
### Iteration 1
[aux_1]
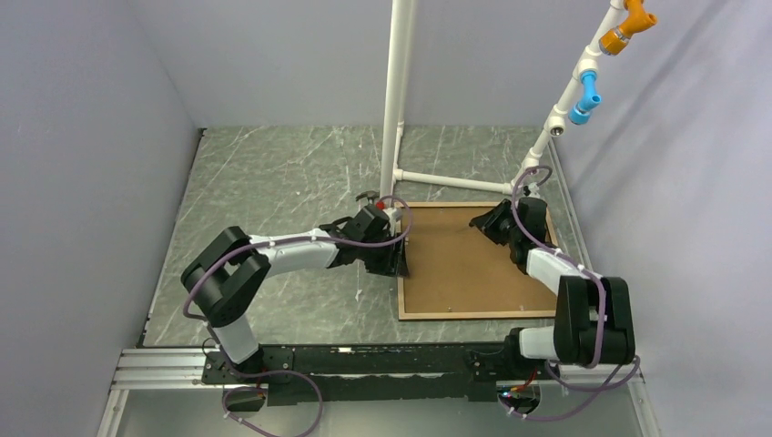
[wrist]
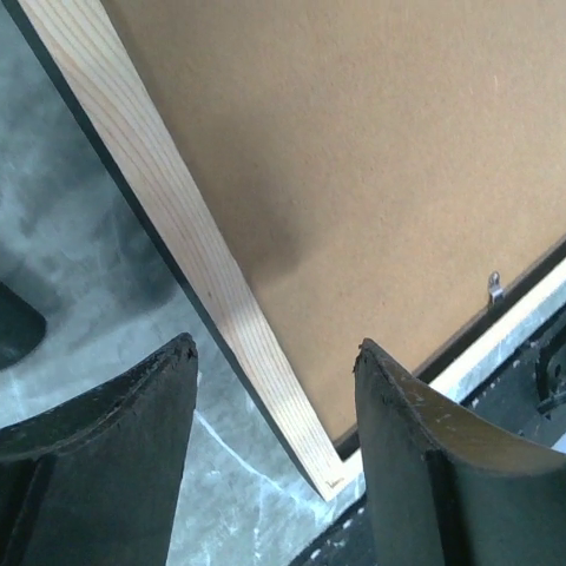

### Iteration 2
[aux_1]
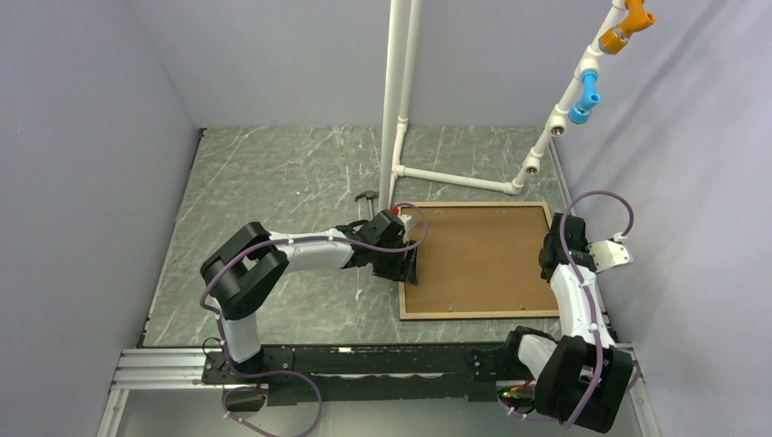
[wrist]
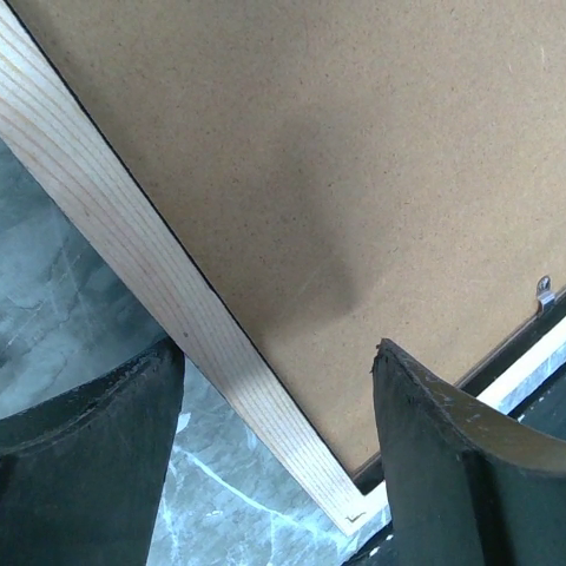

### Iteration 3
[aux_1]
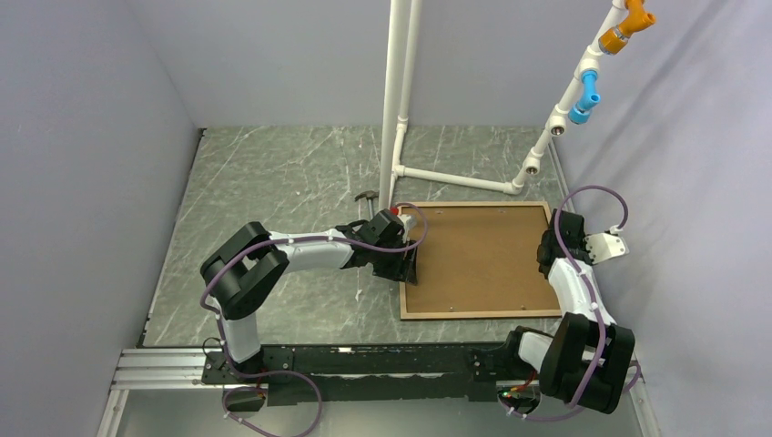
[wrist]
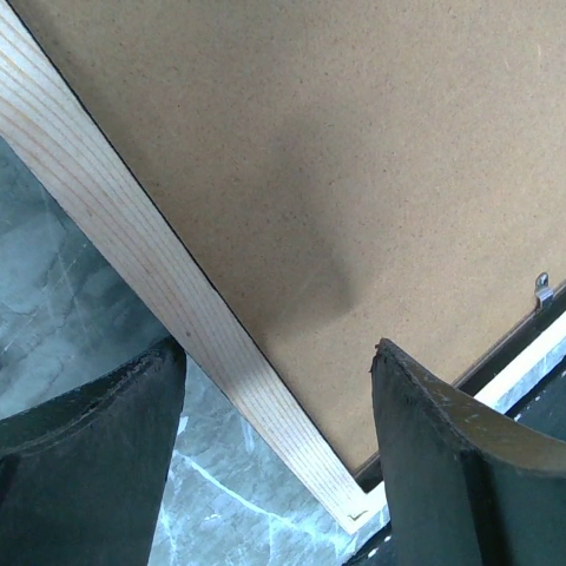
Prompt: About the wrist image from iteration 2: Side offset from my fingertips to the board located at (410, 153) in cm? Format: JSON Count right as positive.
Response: {"right_cm": 4.0}

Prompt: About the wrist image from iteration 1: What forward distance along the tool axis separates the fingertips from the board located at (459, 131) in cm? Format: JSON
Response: {"result_cm": 9.1}

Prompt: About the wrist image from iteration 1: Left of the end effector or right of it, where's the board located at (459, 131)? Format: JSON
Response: {"result": "right"}

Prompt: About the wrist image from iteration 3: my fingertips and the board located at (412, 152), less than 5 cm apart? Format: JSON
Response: {"result": false}

